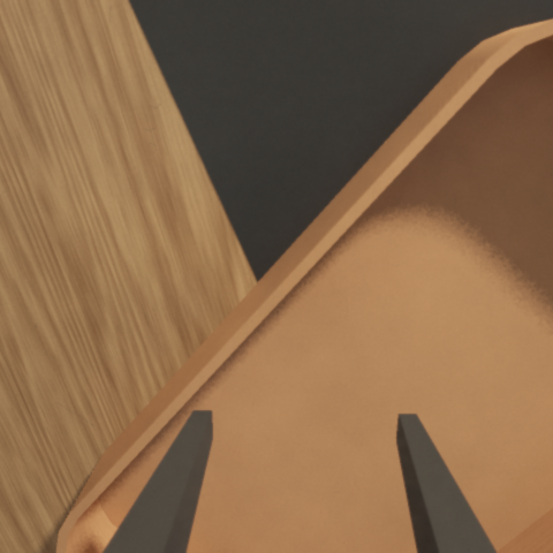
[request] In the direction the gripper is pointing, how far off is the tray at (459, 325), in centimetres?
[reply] Looks like 5.5 cm.
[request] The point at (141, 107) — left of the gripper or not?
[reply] Yes
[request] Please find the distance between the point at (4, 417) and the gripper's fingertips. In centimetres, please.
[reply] Around 14.2 cm to the point at (4, 417).
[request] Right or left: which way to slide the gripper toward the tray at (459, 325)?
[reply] Right, as far as I can tell.
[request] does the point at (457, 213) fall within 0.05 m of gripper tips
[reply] No
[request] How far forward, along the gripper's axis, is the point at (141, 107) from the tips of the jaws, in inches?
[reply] It's 2.4 in.
